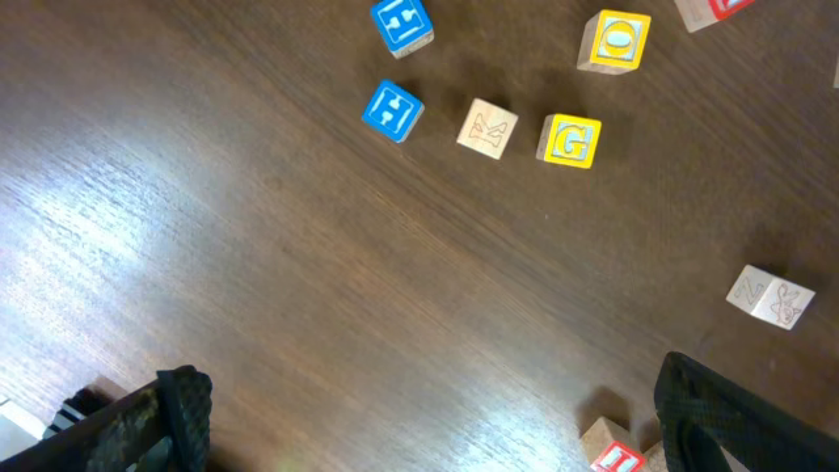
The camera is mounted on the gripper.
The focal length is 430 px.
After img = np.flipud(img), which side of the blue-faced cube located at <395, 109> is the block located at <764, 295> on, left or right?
Right

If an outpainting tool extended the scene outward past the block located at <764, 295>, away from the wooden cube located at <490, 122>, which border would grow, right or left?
Right

